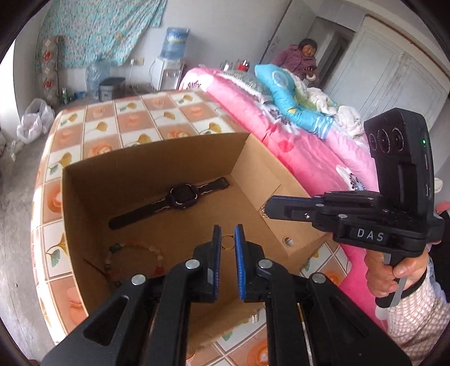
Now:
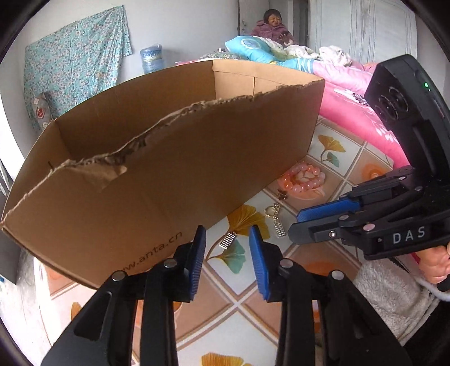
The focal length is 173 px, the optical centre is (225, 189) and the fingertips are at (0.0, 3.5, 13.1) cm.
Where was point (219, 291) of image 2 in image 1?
[216, 349]
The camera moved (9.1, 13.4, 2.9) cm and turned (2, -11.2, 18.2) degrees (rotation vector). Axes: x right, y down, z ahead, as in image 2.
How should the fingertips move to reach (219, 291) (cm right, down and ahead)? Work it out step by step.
Same point in image 1: (216, 349)
Lens distortion: too large to triangulate
Depth ≈ 11.7 cm
Right of the camera ≈ -0.4 cm
Down from the camera ≈ 7.8 cm
From the fingertips = (right, down, depth) - fingertips = (-0.4, 7.8, 11.7) - (0.0, 3.5, 13.1) = (-0.4, 4.3, -1.4) cm
Between the fingers? no
